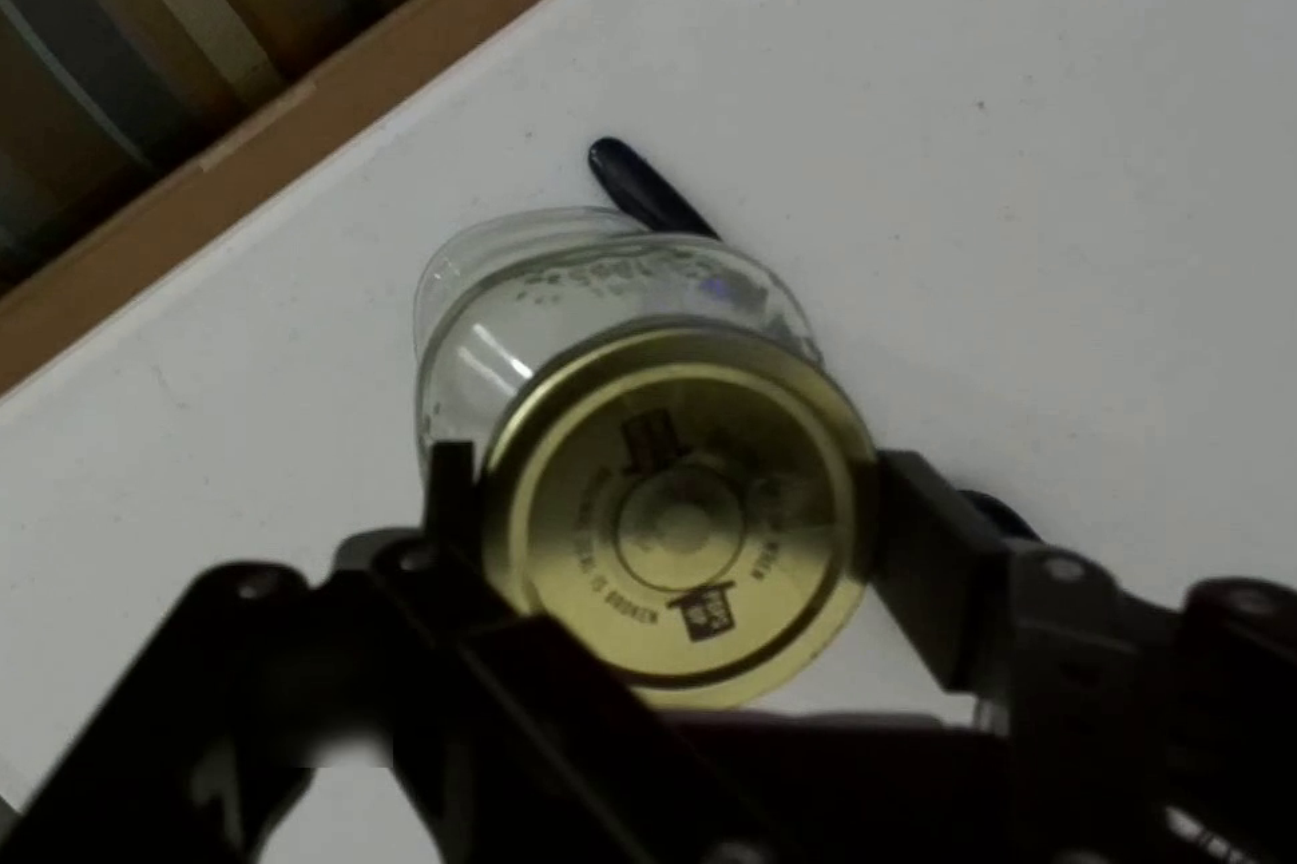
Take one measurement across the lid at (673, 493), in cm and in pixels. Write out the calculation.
Real size ≈ 6.3 cm
Endpoints: (525, 390), (848, 615)
Size in the image = √((848 − 525)² + (615 − 390)²) = 394 px
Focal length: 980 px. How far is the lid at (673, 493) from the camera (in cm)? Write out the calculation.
Distance from the camera = focal length × real size / size in the image = 980 × 6.3 / 394 = 15.7 cm
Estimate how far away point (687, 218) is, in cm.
31.4
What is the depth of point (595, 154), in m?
0.313
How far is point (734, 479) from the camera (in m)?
0.151
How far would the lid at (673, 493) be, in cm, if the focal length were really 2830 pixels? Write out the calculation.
Distance from the camera = focal length × real size / size in the image = 2830 × 6.3 / 394 = 45.3 cm
